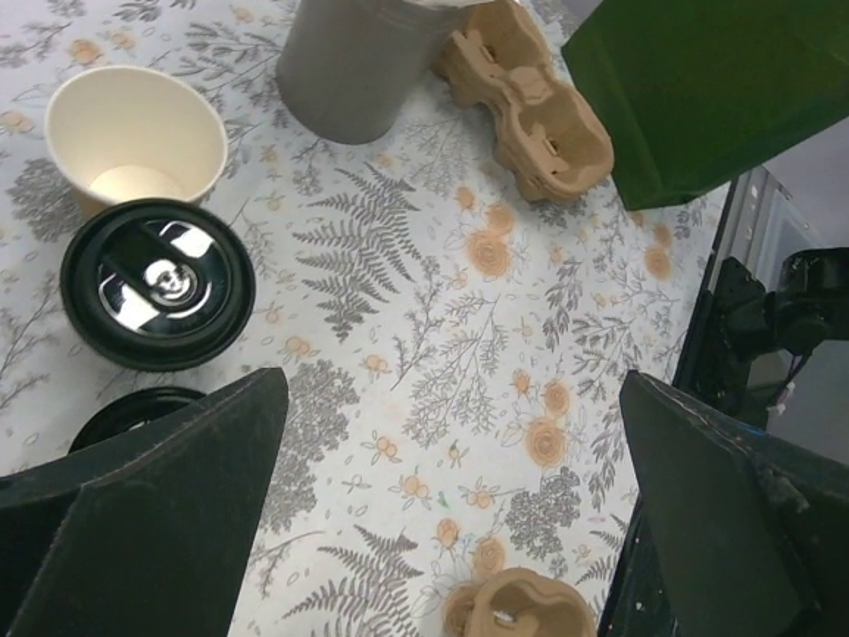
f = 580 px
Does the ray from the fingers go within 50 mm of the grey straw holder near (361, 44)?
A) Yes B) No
B
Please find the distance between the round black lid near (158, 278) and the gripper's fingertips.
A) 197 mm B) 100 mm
A
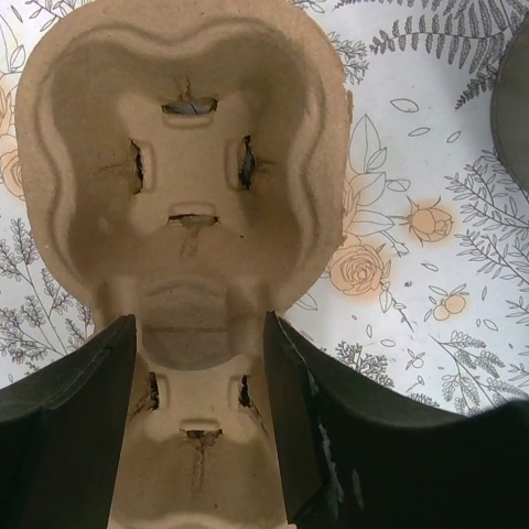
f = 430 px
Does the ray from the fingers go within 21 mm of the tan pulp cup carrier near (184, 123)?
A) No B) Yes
A
